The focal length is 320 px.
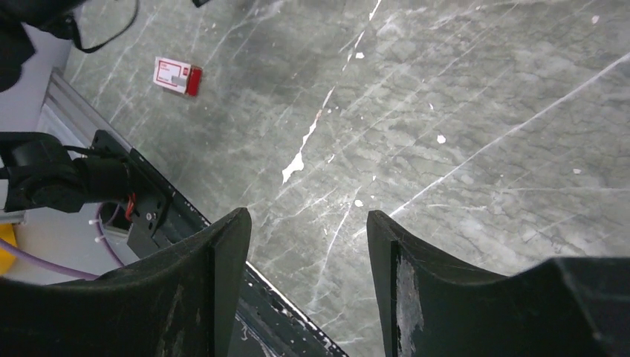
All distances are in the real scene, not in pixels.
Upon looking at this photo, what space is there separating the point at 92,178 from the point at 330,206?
1.028 feet

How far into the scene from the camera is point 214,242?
0.10 metres

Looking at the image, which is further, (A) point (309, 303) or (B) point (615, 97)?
(A) point (309, 303)

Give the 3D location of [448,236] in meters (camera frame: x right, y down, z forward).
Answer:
(0.108, 0.051, 0.272)

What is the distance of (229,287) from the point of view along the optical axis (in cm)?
11.5

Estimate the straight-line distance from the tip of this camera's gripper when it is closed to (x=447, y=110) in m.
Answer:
0.18

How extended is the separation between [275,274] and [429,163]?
0.662ft

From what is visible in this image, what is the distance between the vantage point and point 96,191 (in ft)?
1.35

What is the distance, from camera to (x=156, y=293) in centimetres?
6.5

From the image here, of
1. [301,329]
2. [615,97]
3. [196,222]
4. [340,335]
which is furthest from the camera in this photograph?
[196,222]

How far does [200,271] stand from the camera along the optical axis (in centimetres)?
8.9

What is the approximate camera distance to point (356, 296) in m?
0.31

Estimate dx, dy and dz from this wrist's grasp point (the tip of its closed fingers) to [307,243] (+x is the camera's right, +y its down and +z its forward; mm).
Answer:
(-8, 51, 187)

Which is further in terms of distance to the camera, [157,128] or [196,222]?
[157,128]

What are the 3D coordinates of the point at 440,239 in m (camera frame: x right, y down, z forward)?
(0.102, 0.053, 0.275)

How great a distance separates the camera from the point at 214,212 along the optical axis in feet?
1.31

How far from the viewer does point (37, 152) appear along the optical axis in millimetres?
357

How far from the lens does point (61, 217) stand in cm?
57.2

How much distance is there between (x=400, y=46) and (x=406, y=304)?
0.26m

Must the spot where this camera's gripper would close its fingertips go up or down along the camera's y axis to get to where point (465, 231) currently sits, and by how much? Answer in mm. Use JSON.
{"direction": "down", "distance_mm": 26}

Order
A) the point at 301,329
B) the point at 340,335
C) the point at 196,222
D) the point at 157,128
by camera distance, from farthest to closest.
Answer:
the point at 157,128, the point at 196,222, the point at 301,329, the point at 340,335

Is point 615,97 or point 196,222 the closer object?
point 615,97

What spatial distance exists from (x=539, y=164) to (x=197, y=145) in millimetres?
365

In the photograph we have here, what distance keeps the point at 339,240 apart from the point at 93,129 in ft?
1.51

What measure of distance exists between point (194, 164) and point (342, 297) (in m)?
0.25

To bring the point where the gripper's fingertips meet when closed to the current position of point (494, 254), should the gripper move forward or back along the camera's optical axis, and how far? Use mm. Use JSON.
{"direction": "forward", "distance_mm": 106}

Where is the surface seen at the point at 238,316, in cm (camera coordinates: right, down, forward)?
(-9.6, 16.3, 37.5)
